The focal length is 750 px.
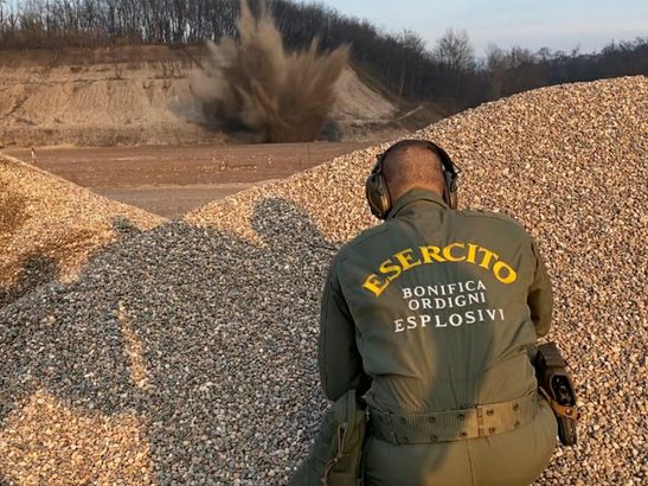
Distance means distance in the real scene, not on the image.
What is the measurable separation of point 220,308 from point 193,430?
1726 mm

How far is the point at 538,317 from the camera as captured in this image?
3634 millimetres

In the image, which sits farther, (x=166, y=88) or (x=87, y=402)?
(x=166, y=88)

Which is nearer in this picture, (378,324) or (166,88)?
(378,324)

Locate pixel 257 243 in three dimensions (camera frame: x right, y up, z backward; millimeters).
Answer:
(-743, -7, -8435)

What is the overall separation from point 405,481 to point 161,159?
2338 cm

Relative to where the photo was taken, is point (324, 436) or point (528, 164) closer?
point (324, 436)

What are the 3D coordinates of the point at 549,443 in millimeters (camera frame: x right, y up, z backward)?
(926, -826, -3054)

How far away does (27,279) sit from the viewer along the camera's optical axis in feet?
33.6

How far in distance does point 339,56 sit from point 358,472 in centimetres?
3768

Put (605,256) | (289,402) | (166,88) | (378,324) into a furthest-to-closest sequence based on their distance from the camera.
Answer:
(166,88) > (605,256) > (289,402) > (378,324)

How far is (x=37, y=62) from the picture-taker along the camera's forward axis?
178ft

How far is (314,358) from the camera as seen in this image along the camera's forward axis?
20.6 ft

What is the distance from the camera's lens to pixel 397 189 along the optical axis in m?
3.38

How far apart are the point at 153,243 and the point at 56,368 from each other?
7.94 feet

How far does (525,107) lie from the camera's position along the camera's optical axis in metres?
10.3

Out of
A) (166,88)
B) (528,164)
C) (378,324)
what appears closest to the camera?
(378,324)

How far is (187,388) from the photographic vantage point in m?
6.13

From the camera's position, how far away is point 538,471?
118 inches

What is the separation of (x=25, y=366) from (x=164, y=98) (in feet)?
146

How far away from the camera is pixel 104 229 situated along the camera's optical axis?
455 inches

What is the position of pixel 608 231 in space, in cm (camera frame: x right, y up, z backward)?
(294, 12, -765)

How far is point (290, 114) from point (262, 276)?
31512mm
